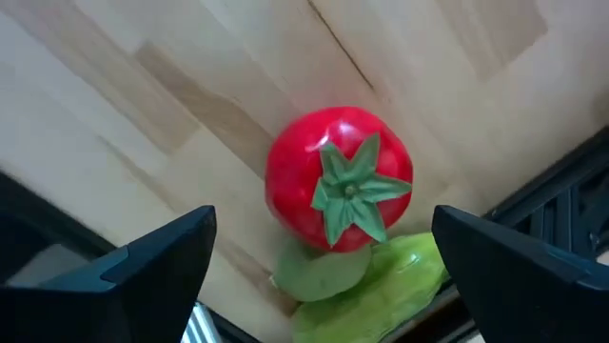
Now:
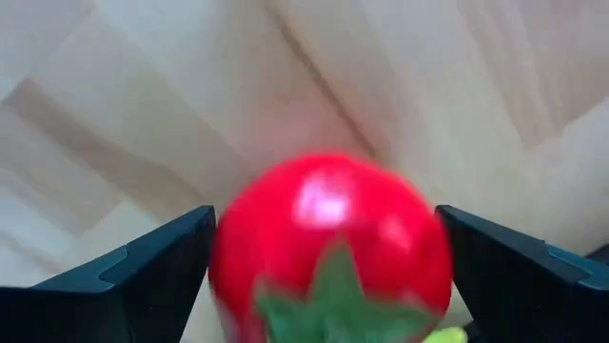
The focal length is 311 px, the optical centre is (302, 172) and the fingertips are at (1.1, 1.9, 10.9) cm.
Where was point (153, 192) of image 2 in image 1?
[221, 120]
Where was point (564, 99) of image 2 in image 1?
[507, 39]
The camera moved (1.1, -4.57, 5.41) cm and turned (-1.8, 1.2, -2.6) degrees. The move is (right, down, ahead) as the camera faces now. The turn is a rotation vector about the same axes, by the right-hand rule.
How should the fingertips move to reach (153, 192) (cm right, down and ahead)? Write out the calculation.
Same point in image 1: (221, 120)
Lens distortion: small
Without the rotation = (221, 120) rotated by (1.8, -1.2, 2.6) degrees = (216, 106)
Shift in y = 106 - 192 = -86 px
Pixels from centre = 106 - 172 = -66 px
Depth = (focal length * move down - pixels from centre * move ahead) / shift = (311 * (-4.57) - (-66) * 5.41) / (-86) = (-1421.27 - (-357.06)) / (-86) = -1064.21 / (-86) = 12.4 cm
Right of the camera = (x - centre x) * depth / focal length = (153 - 302) * 12.4 / 311 = -5.9 cm
Down from the camera = (y - centre y) * depth / focal length = (192 - 172) * 12.4 / 311 = 0.8 cm
Offset = (right, down, depth) - fingertips = (-5.9, 0.8, 12.4) - (1.1, 1.9, 10.9) = (-7.0, -1.1, 1.5) cm
Between the fingers? no
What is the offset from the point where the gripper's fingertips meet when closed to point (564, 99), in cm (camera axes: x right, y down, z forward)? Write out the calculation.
Same point in image 1: (507, 39)
Lens distortion: small
Without the rotation = (507, 39) rotated by (1.8, -1.2, 2.6) degrees = (506, 39)
Shift in y = 39 - 99 = -60 px
Pixels from centre = 39 - 172 = -133 px
Depth = (focal length * move down - pixels from centre * move ahead) / shift = (311 * (-4.57) - (-133) * 5.41) / (-60) = (-1421.27 - (-719.53)) / (-60) = -701.74 / (-60) = 11.7 cm
Right of the camera ~ 10.0 cm
Down from the camera ~ -2.8 cm
Offset = (right, down, depth) - fingertips = (10.0, -2.8, 11.7) - (1.1, 1.9, 10.9) = (8.9, -4.7, 0.8) cm
Between the fingers? no
